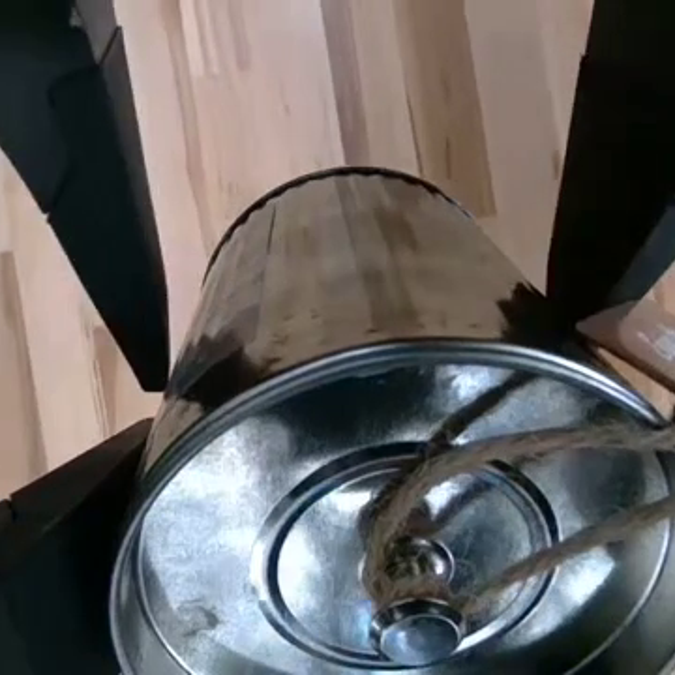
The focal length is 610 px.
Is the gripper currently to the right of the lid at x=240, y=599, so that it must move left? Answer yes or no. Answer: Yes.
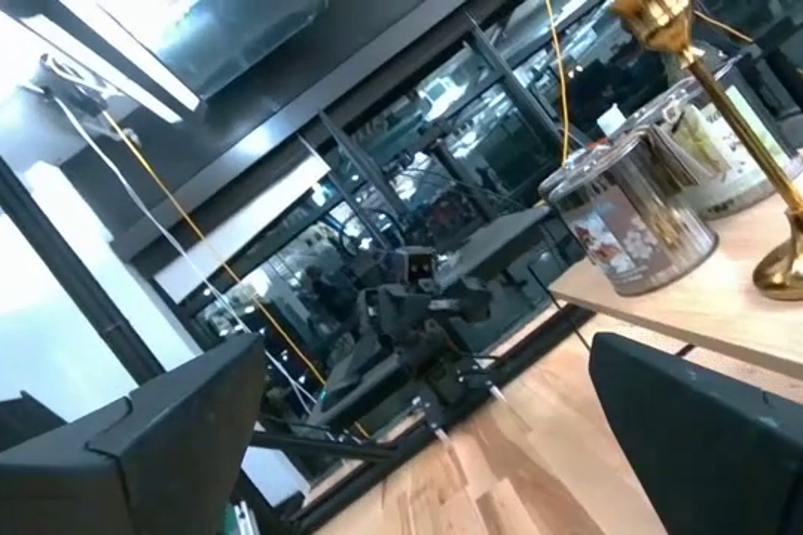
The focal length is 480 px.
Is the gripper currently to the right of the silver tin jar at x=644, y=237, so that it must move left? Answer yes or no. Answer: No.
